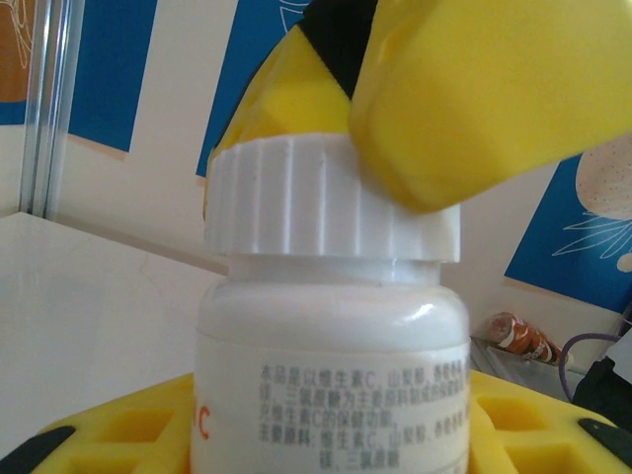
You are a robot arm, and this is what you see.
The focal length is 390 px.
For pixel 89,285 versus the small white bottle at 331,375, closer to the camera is the small white bottle at 331,375.
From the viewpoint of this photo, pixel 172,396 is 73 millimetres away.
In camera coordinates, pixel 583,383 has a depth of 374 millimetres.
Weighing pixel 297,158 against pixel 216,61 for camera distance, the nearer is pixel 297,158.
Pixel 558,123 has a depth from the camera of 43 millimetres.
